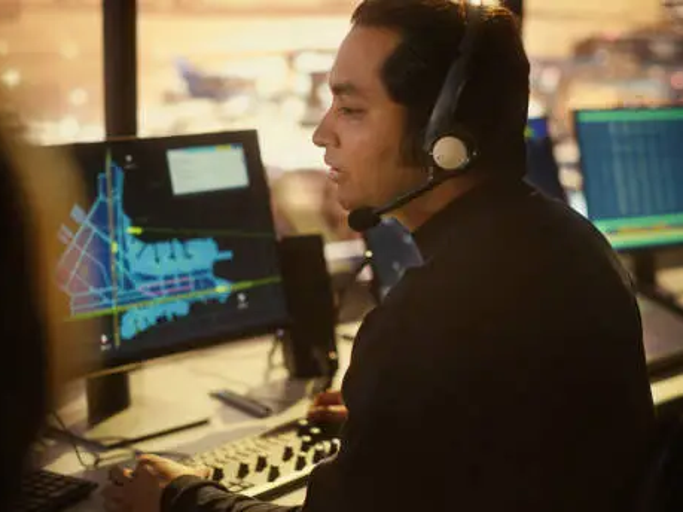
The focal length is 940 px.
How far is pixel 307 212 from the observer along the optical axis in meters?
2.65

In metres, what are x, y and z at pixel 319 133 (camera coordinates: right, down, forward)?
(-0.03, -0.19, 1.46)

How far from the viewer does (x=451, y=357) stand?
1.06m

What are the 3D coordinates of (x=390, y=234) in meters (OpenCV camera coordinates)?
(0.11, -0.05, 2.08)

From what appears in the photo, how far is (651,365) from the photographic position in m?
1.96

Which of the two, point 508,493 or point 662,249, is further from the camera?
point 662,249

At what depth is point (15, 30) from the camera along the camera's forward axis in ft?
10.00

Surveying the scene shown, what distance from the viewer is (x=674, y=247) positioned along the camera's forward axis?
252 cm

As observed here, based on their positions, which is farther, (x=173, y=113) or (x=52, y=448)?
(x=173, y=113)

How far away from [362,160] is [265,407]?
1.94ft

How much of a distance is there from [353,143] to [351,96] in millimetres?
70

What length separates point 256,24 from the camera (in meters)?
3.53

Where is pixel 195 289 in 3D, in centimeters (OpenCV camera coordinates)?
(-27, 6, 173)

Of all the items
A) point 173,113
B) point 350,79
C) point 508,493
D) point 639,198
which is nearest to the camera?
point 508,493

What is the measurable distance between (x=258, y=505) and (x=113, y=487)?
245 millimetres

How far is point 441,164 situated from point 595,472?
44 cm

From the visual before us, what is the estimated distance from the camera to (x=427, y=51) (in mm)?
1330

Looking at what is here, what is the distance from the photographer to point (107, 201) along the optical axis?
1628mm

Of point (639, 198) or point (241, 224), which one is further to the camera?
point (639, 198)

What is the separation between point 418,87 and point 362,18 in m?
0.15

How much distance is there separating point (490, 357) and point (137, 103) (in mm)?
1174

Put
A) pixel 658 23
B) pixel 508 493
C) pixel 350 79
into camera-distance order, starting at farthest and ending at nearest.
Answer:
pixel 658 23, pixel 350 79, pixel 508 493

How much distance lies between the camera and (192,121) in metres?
3.40
